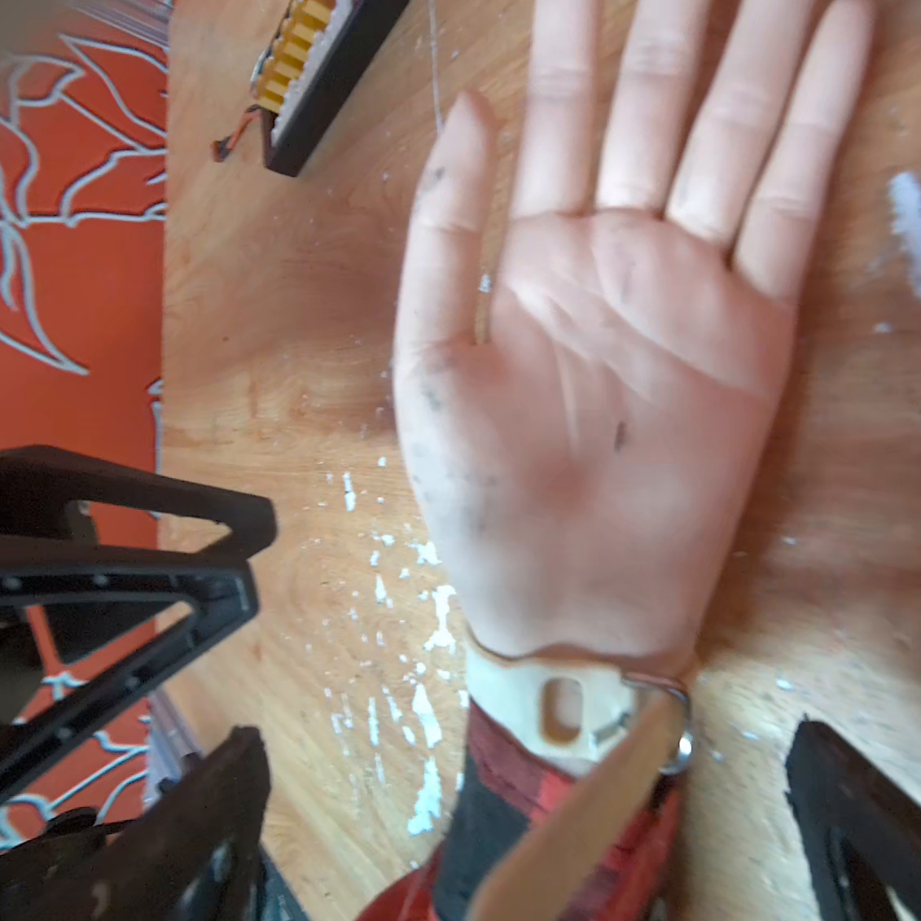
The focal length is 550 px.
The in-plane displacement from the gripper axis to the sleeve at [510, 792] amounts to 0.005 metres to the left and 0.038 metres down.
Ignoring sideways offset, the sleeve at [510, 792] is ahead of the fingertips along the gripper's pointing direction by 0.018 metres.
